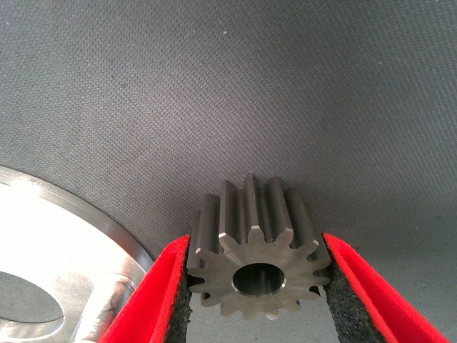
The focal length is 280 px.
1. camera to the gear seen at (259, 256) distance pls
0.075 m
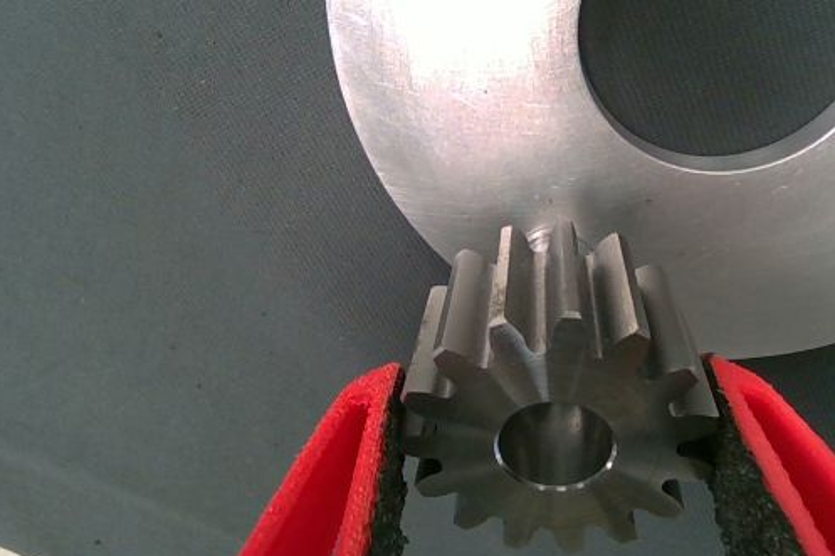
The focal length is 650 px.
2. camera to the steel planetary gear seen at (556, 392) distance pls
0.081 m
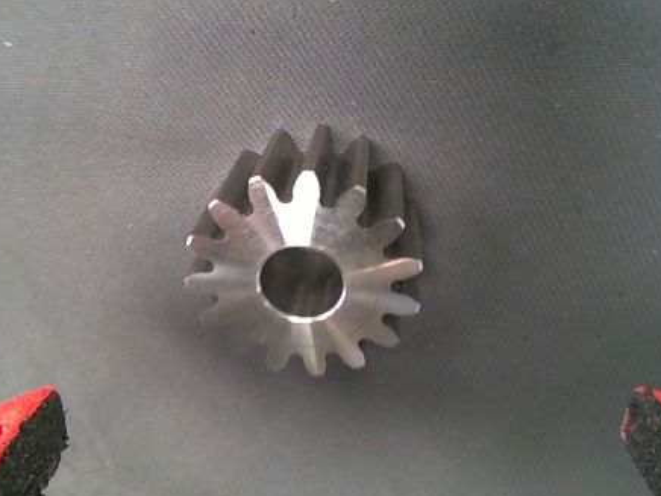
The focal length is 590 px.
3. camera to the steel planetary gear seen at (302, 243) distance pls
0.099 m
